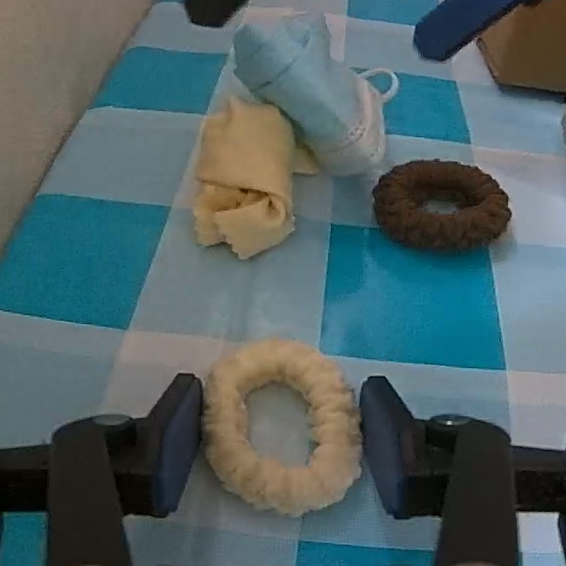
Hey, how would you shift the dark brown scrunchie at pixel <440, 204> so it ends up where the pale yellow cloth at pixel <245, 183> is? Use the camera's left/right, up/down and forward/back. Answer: 7 centimeters to the left, 0 centimeters up and 3 centimeters back
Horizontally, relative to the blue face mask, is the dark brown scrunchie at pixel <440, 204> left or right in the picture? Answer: Right
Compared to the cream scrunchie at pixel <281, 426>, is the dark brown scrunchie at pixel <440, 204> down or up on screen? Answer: Up
